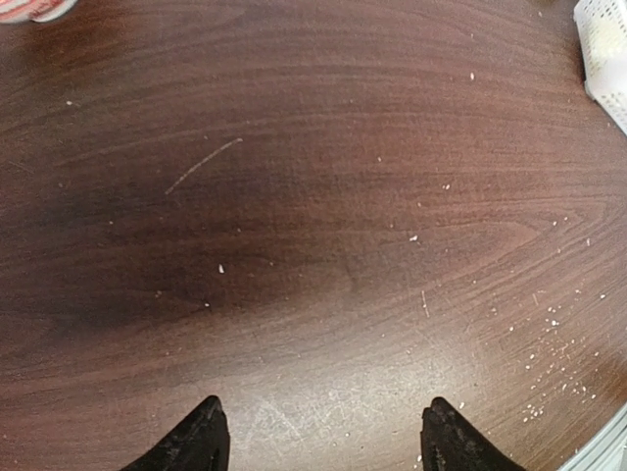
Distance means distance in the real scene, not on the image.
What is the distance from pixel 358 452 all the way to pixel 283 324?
10.4 centimetres

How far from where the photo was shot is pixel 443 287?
213 millimetres

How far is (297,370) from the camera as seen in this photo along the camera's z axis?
0.184 meters

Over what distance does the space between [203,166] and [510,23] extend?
1.162 ft

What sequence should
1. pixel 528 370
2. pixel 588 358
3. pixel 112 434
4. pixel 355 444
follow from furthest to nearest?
pixel 588 358
pixel 528 370
pixel 355 444
pixel 112 434

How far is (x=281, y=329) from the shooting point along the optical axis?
18.4cm

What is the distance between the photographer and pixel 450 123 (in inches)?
8.91

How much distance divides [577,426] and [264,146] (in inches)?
16.44

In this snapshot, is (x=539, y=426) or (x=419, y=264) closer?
(x=419, y=264)

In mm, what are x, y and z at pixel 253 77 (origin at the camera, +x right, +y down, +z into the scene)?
(-44, -108, 191)

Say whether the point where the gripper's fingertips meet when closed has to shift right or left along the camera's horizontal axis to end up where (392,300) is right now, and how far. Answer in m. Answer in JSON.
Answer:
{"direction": "right", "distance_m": 0.043}

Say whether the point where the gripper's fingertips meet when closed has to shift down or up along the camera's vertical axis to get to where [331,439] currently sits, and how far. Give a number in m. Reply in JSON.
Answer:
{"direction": "down", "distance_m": 0.070}

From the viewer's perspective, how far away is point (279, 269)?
7.34 inches

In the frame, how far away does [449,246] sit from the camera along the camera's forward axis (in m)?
0.217

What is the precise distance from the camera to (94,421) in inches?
5.88

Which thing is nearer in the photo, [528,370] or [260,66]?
[260,66]

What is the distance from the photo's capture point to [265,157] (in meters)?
0.189

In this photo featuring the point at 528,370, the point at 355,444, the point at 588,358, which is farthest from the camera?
the point at 588,358

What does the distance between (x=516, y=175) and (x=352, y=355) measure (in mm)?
199

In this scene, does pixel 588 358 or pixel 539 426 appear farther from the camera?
pixel 588 358

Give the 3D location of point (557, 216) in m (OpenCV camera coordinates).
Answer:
(0.221, -0.027, 0.253)

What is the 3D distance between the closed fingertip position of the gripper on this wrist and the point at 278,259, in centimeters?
10.7

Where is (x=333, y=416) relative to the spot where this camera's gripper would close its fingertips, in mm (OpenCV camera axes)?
(6, 54, 95)

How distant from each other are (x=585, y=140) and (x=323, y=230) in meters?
0.331

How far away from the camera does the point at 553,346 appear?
0.795 ft

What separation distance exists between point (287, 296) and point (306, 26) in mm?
188

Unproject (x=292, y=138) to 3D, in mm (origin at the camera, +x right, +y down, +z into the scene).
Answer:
(-18, -65, 194)
